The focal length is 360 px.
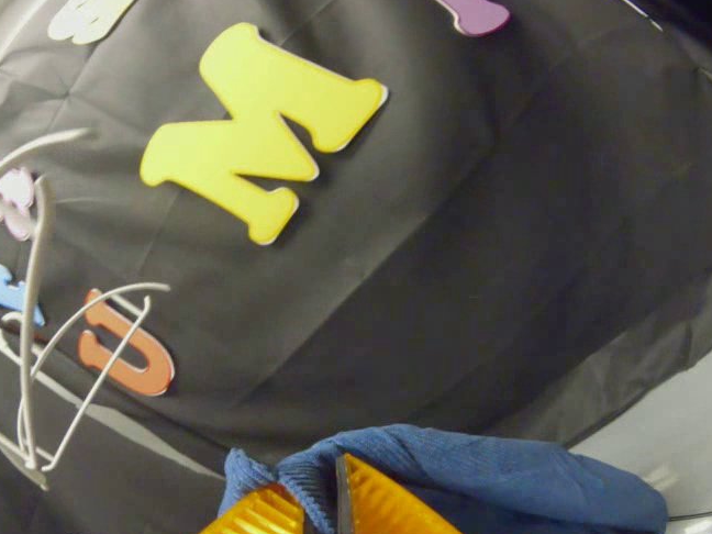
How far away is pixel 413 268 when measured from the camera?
0.586 metres

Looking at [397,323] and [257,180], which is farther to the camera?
[397,323]

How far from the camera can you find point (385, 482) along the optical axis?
10.1cm

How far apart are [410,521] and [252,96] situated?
56.5 cm

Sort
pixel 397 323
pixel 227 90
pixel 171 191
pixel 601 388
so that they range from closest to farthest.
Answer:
pixel 227 90, pixel 171 191, pixel 397 323, pixel 601 388

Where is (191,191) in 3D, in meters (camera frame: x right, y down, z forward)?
(-0.267, -0.152, 0.527)

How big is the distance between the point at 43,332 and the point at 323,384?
813mm

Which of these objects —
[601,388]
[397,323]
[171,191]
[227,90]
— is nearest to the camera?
[227,90]

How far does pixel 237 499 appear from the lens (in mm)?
95

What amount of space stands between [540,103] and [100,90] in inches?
29.95

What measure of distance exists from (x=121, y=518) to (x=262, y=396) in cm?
61.1

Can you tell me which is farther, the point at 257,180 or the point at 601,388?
the point at 601,388

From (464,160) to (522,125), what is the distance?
0.132 m

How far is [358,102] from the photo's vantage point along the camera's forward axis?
46.7 cm

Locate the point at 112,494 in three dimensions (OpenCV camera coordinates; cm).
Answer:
(-62.6, 64.3, 54.8)

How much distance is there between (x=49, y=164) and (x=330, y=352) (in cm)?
75.3

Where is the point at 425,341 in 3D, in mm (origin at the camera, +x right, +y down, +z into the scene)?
(136, 157, 647)

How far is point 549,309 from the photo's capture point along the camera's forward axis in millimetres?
640

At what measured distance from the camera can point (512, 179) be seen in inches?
20.77

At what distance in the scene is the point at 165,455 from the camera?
76.2cm

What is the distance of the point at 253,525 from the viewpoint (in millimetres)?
72

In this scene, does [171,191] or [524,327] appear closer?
[171,191]

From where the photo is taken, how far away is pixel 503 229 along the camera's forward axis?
56.4 centimetres
